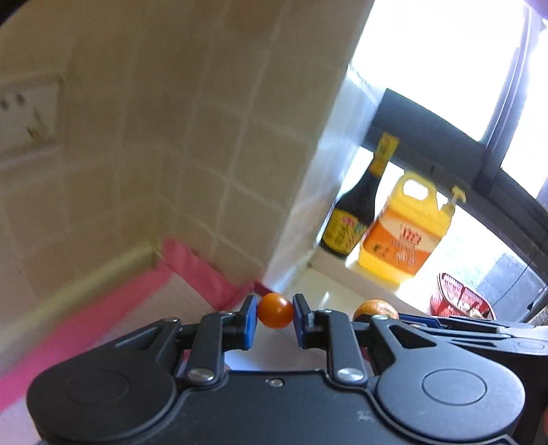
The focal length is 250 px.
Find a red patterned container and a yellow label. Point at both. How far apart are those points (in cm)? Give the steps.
Red patterned container: at (459, 301), depth ≈ 43.6 cm
Yellow label: at (344, 232), depth ≈ 48.8 cm
Offset in the image plane ≈ 30.1 cm
Depth offset = 48.8 - 43.6 = 5.2 cm
Distance = √(offset in the image plane² + depth offset²) = √(30.1² + 5.2²) = 30.5 cm
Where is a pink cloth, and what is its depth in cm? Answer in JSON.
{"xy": [85, 328], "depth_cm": 23.3}
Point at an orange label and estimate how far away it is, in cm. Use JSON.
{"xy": [404, 232], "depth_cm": 44.5}
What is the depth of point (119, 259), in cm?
32.0
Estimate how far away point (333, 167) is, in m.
0.330
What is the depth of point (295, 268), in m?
0.453
